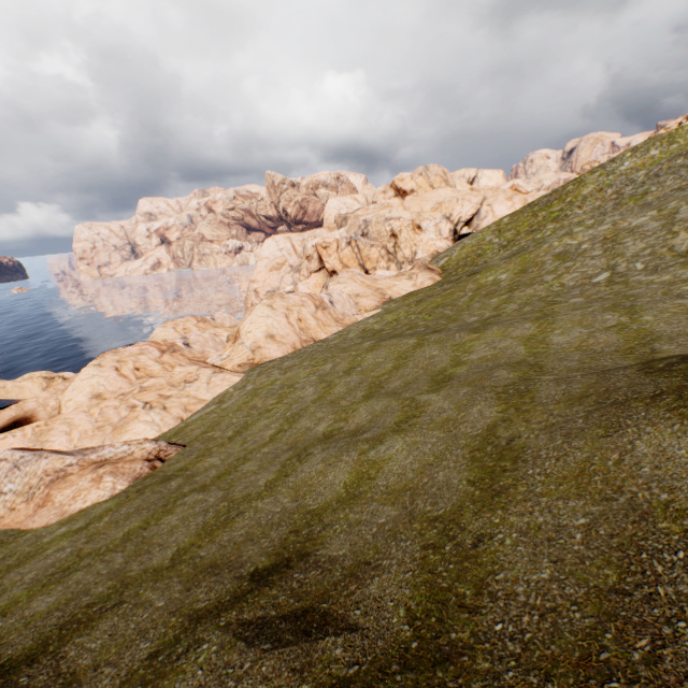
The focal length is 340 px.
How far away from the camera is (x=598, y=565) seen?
12.7 feet

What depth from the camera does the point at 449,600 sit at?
4.24m

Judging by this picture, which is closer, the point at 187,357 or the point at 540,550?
the point at 540,550

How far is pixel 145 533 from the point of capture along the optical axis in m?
9.78

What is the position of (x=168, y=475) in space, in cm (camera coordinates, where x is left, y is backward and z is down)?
(739, -1447, 554)

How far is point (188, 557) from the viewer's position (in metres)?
7.82

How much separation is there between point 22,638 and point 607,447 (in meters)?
11.1

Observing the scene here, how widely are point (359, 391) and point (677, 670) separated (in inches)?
532

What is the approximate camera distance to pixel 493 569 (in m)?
4.47

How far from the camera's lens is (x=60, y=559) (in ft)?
32.1

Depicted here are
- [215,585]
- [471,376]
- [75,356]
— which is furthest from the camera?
[75,356]

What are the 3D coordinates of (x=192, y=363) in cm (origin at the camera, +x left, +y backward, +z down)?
(1223, -2786, 161)

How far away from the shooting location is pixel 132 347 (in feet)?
110

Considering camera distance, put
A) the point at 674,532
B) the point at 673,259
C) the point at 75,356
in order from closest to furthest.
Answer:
the point at 674,532, the point at 673,259, the point at 75,356

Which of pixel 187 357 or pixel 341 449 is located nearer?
pixel 341 449

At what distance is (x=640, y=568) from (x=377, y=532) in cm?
391

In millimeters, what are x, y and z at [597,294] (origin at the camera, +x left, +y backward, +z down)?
(-14098, -19156, -2784)

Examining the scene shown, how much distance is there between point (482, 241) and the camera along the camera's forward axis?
58.5 metres

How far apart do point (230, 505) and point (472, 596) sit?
763cm

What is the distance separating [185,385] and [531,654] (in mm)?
26266

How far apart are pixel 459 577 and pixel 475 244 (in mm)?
61545

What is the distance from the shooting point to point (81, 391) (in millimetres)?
28047

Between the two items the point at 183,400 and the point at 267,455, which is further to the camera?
the point at 183,400
